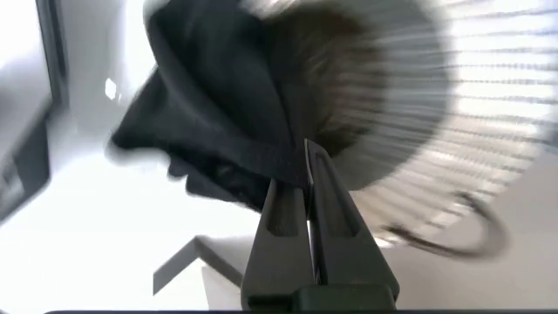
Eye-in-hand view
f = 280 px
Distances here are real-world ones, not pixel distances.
> distance from the spot at [83, 98] to the spot at [308, 31]?
489 mm
> Can you tell me whether the spot at [461, 36] or the spot at [424, 145] is closer to the camera?
the spot at [461, 36]
> distance from the spot at [461, 36] to the spot at [51, 221]?
877 mm
